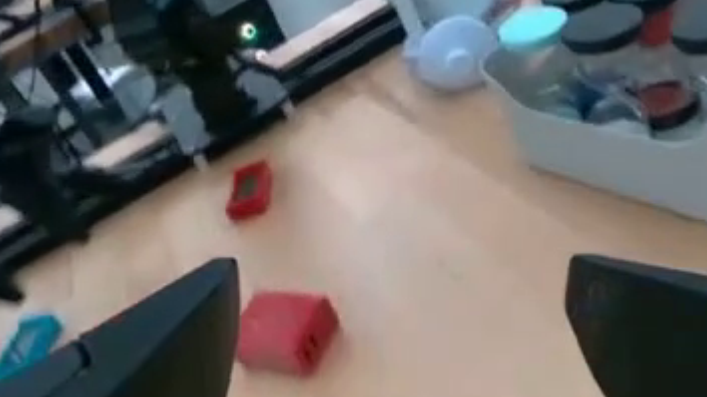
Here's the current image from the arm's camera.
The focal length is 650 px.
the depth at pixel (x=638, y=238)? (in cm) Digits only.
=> 38.0
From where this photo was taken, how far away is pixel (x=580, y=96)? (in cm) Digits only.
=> 42.8
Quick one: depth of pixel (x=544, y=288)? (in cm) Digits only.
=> 37.9
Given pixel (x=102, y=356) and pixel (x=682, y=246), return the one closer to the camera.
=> pixel (x=102, y=356)
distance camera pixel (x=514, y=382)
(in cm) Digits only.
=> 33.9
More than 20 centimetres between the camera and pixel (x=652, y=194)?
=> yes
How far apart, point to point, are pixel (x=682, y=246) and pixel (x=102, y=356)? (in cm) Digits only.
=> 36.2
